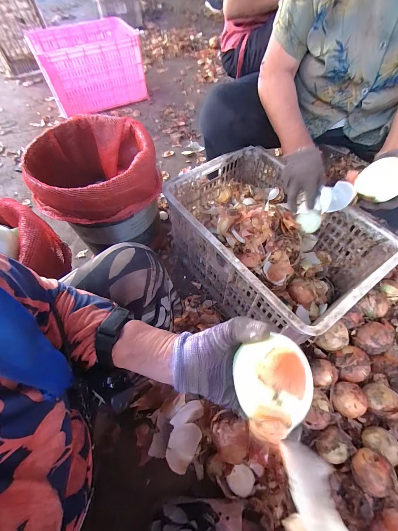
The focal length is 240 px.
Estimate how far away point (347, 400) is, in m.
0.551
